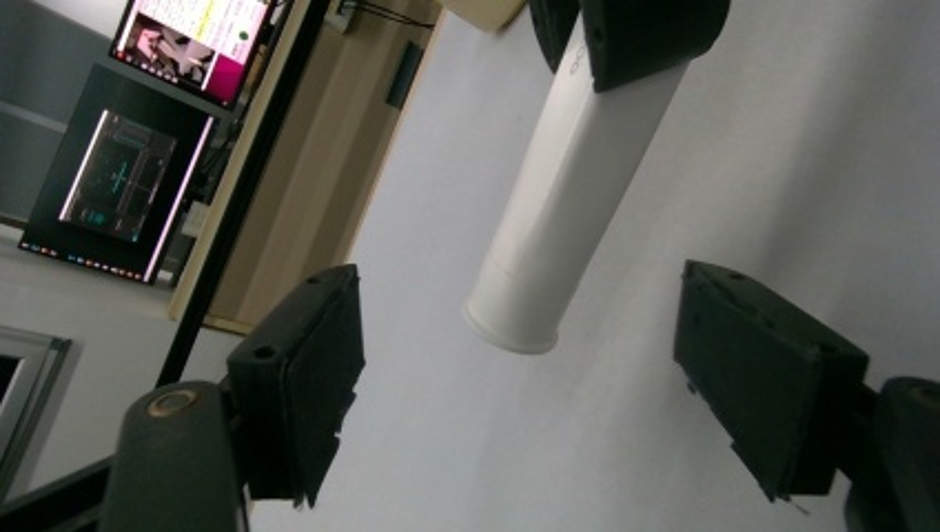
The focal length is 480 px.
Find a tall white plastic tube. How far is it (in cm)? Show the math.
Position in the image: (595, 127)
Edges: (519, 176), (611, 214)
Apparent span = √((611 - 519)² + (214 - 176)²) = 100 px
True span ≈ 2.2 cm
Depth = focal length · true span / apparent span = 480 · 2.2 / 100 = 10.6 cm
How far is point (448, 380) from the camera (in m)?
0.247
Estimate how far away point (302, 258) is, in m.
1.455
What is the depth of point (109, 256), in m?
1.565
